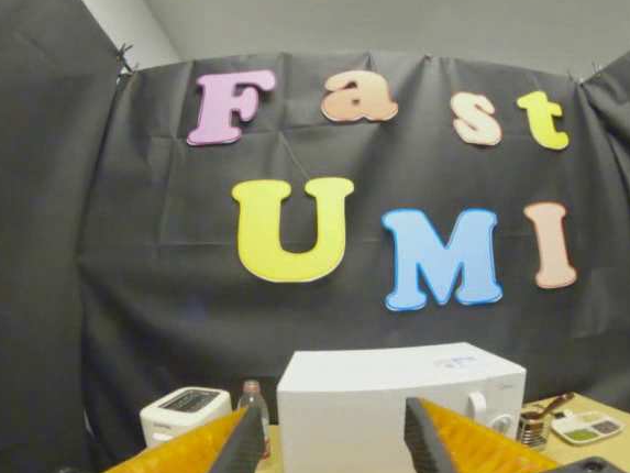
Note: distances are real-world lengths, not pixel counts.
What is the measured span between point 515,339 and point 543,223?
0.45m

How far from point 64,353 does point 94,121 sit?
86.7 centimetres

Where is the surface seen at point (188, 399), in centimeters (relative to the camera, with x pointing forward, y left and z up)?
(64.3, 27.5, -39.3)

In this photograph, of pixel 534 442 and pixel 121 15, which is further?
pixel 121 15

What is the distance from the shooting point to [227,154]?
107.5 cm

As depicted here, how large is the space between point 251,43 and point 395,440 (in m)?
3.06

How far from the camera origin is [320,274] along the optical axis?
3.117ft

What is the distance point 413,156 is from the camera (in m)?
1.07

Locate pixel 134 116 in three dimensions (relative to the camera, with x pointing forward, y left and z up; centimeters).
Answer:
(110.1, 66.3, 50.4)

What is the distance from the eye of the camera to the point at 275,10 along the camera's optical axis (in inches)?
83.72

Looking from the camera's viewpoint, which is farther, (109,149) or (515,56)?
(515,56)

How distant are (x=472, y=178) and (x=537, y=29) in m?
1.97

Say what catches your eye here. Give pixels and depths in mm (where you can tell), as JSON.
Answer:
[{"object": "small bottle", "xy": [253, 400]}, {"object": "white toaster", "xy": [185, 415], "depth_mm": 559}, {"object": "divided condiment dish", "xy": [586, 426], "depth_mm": 538}, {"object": "white microwave", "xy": [383, 417], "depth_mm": 502}, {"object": "metal utensil holder", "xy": [534, 428], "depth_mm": 526}]

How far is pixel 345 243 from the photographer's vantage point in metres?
0.98

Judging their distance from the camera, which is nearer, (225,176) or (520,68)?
(225,176)

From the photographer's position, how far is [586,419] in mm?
572

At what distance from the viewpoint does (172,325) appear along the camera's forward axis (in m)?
0.89

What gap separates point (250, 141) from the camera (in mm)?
1097
